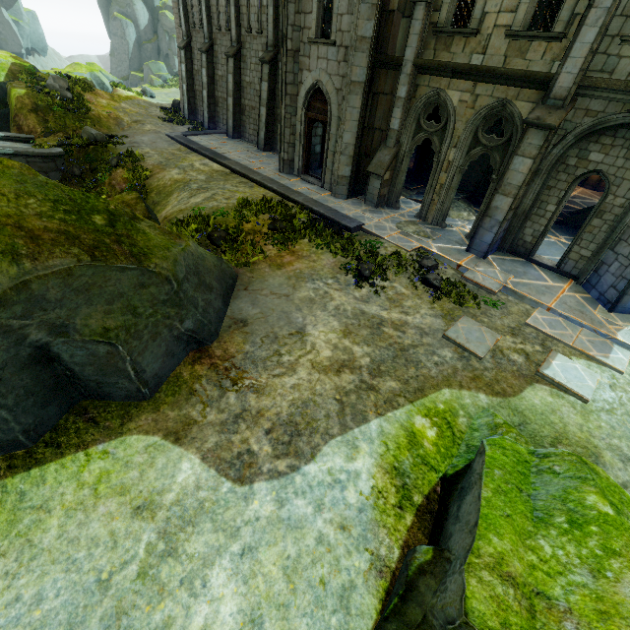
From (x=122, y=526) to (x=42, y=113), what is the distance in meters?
23.2

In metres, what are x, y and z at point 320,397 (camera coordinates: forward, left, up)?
(6.27, -0.11, -1.63)

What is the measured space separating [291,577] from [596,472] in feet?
14.5

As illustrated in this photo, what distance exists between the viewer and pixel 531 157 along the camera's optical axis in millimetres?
8859

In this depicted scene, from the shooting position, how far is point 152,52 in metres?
53.0

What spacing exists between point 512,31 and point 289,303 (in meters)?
9.50

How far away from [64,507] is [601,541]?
684 cm

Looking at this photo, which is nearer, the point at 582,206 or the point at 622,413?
the point at 622,413

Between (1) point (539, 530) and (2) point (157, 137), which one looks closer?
(1) point (539, 530)

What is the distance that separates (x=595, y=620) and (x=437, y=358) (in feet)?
15.4

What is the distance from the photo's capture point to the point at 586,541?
142 inches

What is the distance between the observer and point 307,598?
156 inches

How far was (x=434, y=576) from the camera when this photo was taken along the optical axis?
3912 mm

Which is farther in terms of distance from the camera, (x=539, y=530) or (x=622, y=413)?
(x=622, y=413)

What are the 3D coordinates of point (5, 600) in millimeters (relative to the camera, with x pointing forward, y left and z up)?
(3686, 3622, -3346)

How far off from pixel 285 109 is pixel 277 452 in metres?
14.5

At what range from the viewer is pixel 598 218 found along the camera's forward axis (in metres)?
9.01

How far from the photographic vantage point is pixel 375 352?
734 cm

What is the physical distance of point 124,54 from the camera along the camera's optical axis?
51.4 m

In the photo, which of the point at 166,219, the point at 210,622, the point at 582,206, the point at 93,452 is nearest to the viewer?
the point at 210,622

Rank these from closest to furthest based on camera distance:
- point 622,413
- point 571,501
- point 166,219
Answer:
1. point 571,501
2. point 622,413
3. point 166,219

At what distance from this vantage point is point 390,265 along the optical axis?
10055 mm

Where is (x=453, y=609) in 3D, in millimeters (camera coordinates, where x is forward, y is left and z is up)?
(3355, -1473, -3141)
